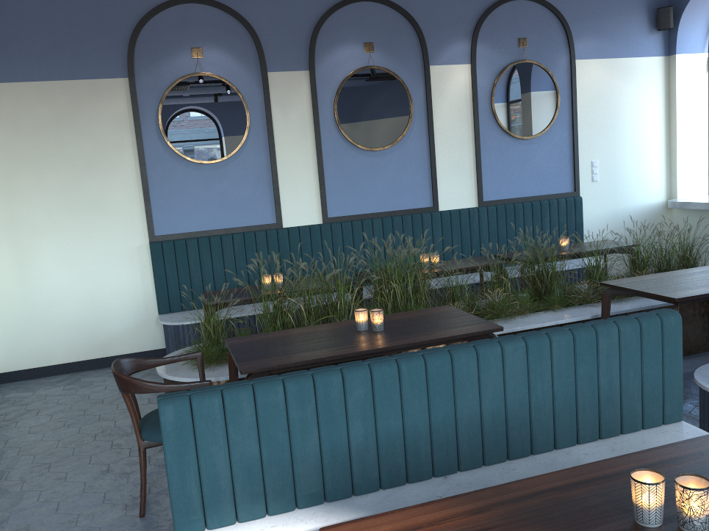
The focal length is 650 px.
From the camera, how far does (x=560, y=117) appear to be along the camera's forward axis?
739 centimetres

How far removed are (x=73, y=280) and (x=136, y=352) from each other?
0.90m

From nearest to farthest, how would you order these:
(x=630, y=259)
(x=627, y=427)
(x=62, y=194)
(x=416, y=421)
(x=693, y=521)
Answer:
1. (x=693, y=521)
2. (x=416, y=421)
3. (x=627, y=427)
4. (x=630, y=259)
5. (x=62, y=194)

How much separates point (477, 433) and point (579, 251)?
3.85 metres

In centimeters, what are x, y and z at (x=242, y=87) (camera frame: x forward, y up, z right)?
(630, 173, -108)

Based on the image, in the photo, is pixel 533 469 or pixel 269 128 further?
pixel 269 128

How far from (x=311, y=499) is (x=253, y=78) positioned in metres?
4.81

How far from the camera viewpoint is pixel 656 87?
25.4 ft

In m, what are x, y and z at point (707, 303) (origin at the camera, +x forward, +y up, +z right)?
(5.15, -0.30, 2.78)

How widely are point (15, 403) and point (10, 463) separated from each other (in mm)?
1338

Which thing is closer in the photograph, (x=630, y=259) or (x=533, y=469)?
(x=533, y=469)

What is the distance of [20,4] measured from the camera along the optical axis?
566 cm

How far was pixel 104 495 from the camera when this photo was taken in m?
3.61

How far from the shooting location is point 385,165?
6.83m

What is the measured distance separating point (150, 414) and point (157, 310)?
9.76ft

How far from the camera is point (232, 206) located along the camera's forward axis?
6405 millimetres

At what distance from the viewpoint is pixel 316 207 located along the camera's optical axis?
21.9 ft

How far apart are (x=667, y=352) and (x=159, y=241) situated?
4.68m

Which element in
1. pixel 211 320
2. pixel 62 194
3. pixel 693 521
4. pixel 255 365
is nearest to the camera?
pixel 693 521

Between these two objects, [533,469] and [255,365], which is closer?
[533,469]

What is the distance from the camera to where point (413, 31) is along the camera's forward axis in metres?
6.75

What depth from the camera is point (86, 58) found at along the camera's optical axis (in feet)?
19.2

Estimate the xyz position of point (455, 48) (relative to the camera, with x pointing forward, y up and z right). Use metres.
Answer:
(6.91, 2.30, 1.07)
